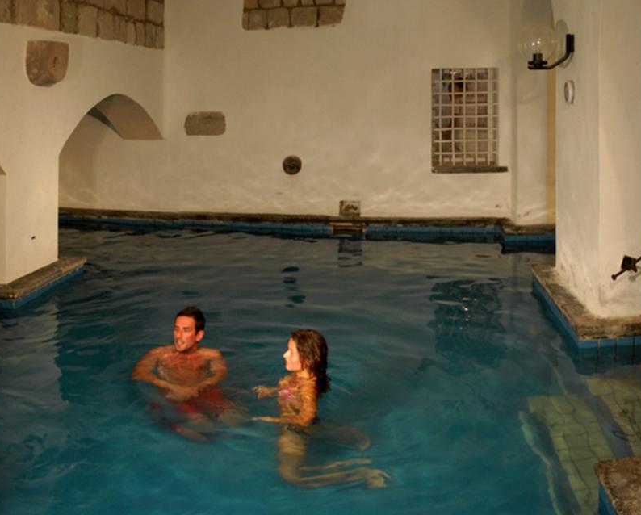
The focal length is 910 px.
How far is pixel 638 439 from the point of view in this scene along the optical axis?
4.70 m

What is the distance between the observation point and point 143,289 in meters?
8.23

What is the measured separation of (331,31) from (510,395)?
7.54m

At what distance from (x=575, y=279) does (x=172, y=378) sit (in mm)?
3424

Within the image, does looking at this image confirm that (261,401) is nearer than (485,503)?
No

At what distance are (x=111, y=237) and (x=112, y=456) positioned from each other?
6.99 meters

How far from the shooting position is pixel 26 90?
797 centimetres

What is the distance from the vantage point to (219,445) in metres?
4.65

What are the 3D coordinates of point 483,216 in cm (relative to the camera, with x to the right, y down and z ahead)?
(211, -53, 1191)

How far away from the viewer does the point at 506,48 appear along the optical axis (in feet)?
37.9

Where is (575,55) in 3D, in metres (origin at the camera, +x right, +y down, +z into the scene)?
(1.95, -1.55, 7.03)

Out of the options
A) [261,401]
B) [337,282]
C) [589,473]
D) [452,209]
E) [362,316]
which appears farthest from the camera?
[452,209]

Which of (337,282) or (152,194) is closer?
(337,282)

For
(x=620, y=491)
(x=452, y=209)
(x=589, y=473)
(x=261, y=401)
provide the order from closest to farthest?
(x=620, y=491), (x=589, y=473), (x=261, y=401), (x=452, y=209)

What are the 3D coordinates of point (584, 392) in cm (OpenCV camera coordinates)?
(157, 80, 548)

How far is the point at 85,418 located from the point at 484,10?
834 cm

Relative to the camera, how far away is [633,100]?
20.3ft

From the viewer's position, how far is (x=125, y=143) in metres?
12.6

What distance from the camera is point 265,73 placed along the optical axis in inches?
479

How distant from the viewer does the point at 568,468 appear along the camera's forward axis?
4356 mm

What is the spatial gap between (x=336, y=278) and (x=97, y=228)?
4583 millimetres

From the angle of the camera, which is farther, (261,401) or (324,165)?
(324,165)

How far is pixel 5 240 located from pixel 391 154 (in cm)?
569
